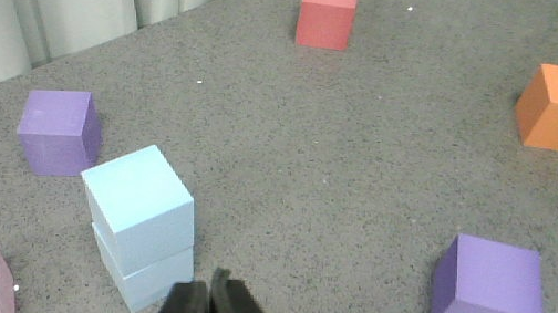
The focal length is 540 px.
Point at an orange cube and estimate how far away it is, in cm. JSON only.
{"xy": [540, 107], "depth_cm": 54.1}
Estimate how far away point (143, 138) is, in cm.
57.4
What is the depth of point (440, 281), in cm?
44.4
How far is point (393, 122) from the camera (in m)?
0.591
